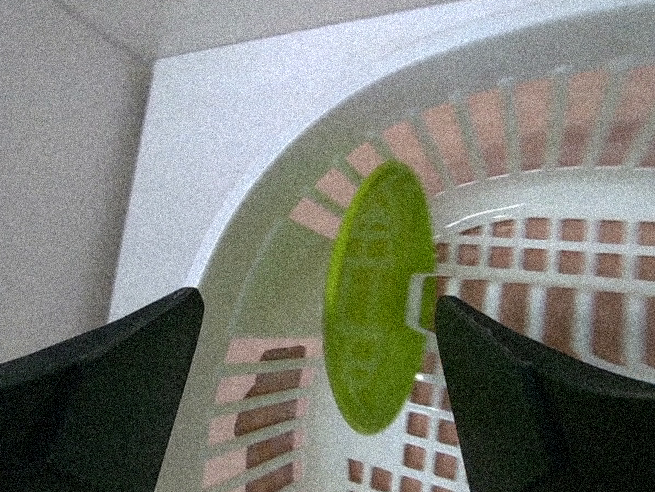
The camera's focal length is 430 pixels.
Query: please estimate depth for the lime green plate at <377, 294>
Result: approximately 0.239 m
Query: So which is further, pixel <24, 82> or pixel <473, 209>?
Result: pixel <24, 82>
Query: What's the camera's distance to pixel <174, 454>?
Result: approximately 0.212 m
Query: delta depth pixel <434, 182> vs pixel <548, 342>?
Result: approximately 0.038 m
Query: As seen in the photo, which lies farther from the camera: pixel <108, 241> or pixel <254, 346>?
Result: pixel <108, 241>
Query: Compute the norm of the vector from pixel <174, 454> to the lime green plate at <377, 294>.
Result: approximately 0.131 m
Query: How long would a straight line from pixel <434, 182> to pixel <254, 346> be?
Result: approximately 0.155 m
